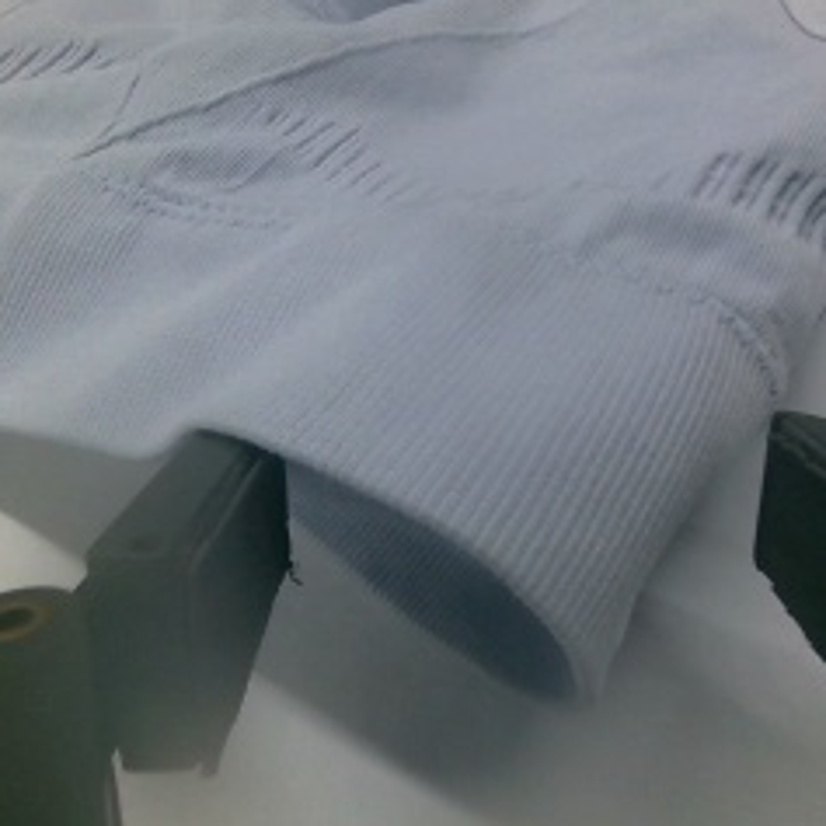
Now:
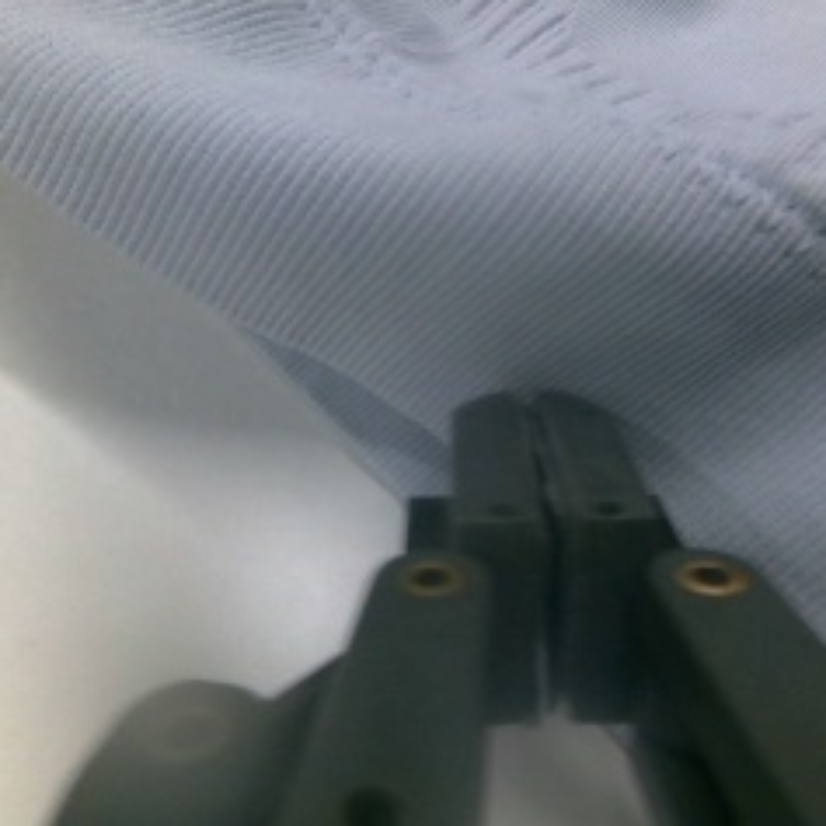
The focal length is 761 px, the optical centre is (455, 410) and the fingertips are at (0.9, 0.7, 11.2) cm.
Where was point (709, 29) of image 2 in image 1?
[470, 121]
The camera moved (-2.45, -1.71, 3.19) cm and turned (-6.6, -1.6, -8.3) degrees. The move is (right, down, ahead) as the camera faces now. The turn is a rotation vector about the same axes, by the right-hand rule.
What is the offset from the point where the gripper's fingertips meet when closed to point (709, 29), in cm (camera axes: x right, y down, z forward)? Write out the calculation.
In image 1: (470, 121)
Lens distortion: small
With the camera's turn undone = (470, 121) rotated by (6.6, 1.6, 8.3) degrees = (543, 22)
Shift in x = 543 - 709 = -166 px
Pixels from centre = 543 - 455 = 88 px
Depth = (focal length · move right - pixels from centre · move ahead) / shift = (761 · (-2.45) - 88 · 3.19) / (-166) = (-1864.45 - 280.72) / (-166) = -2145.17 / (-166) = 12.9 cm
Right of the camera = (x - centre x) · depth / focal length = (709 - 455) · 12.9 / 761 = 4.3 cm
Down from the camera = (y - centre y) · depth / focal length = (29 - 410) · 12.9 / 761 = -6.5 cm
From the fingertips = (right, down, depth) - fingertips = (4.3, -6.5, 12.9) - (0.9, 0.7, 11.2) = (3.4, -7.2, 1.7) cm
Would the fingertips close on that exact spot? no
